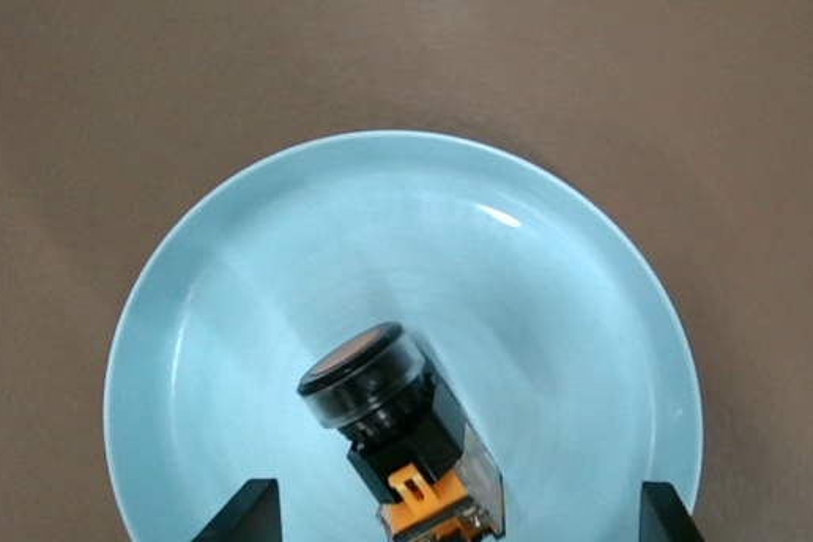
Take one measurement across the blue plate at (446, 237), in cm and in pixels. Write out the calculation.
True size ≈ 18.3 cm
Opposite edges: (106, 393), (697, 393)
Size in pixels = 697 - 106 = 591 px
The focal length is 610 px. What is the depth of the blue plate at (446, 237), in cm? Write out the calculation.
Depth = focal length * true size / size in pixels = 610 * 18.3 / 591 = 18.9 cm
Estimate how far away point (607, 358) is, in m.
0.195
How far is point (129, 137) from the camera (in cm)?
20.3
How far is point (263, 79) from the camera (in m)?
0.199
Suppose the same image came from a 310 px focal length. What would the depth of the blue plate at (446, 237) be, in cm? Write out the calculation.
Depth = focal length * true size / size in pixels = 310 * 18.3 / 591 = 9.6 cm
